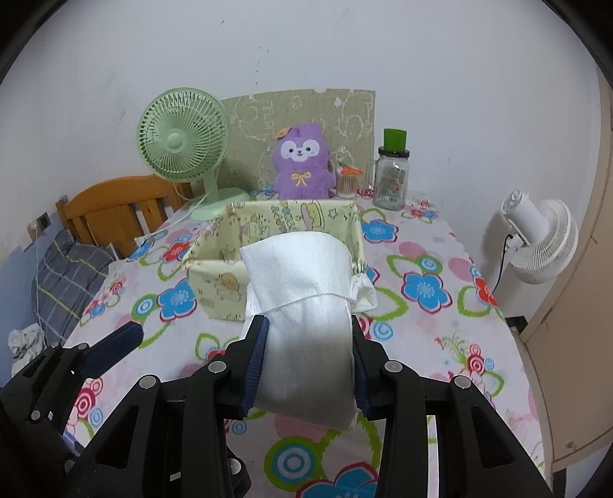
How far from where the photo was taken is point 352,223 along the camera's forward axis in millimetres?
301

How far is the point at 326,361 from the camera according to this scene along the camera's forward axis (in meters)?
0.09

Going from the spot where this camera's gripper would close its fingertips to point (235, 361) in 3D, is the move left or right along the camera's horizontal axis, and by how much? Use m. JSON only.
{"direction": "left", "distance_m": 0.027}

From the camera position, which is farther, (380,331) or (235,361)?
(380,331)

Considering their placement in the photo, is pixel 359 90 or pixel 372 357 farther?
pixel 359 90

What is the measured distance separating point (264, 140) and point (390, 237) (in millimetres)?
425

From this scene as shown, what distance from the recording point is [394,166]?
1.502ft

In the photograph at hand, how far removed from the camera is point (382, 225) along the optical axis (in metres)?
0.47

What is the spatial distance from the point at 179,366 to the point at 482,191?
866 mm

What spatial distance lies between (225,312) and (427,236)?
391 millimetres

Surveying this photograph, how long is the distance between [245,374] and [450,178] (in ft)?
2.40

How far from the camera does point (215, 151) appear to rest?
1.400 ft

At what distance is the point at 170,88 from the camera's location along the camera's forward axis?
472mm

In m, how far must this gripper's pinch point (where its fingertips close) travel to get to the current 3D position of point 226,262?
0.13

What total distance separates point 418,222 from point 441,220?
0.07 metres

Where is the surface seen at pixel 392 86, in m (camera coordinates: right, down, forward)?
(0.223, -0.449, 0.449)

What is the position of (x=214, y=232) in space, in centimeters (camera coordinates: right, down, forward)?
(-12.2, -4.0, 30.2)

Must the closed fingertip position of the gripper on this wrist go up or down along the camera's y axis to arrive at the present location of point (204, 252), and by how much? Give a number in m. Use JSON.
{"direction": "up", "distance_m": 0.049}

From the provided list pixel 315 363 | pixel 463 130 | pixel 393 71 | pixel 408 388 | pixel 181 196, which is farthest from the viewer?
pixel 181 196

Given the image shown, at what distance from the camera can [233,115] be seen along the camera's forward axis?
540mm

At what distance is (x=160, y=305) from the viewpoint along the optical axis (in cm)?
31.8

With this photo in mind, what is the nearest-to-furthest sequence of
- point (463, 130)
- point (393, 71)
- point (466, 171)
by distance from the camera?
point (393, 71) < point (463, 130) < point (466, 171)

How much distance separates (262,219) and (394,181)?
12.24 inches

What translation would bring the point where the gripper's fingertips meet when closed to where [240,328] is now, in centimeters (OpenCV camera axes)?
(-8.2, 4.7, 15.3)

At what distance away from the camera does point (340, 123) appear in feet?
1.75

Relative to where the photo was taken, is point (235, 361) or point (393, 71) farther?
point (393, 71)

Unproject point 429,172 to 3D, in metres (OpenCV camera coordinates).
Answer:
(0.357, -0.257, 0.576)
